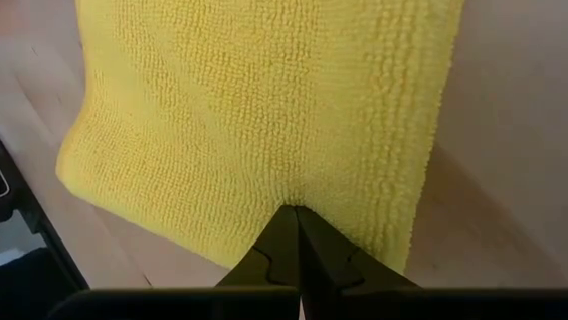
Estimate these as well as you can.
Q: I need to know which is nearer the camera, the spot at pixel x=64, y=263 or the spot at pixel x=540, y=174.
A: The spot at pixel x=540, y=174 is closer to the camera.
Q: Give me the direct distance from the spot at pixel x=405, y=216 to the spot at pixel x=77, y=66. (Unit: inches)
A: ~6 inches
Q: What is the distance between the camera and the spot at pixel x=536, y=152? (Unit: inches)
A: Its depth is about 3 inches.
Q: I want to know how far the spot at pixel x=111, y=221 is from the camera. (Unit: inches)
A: I'd say 6 inches.
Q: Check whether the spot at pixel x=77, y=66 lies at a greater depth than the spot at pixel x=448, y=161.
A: yes
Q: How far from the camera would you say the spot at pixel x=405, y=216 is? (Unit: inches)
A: That's 3 inches.
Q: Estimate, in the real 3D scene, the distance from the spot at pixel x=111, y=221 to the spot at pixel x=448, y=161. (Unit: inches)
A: Around 6 inches.
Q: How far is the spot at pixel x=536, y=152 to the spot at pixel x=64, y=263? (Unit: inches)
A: Roughly 9 inches.
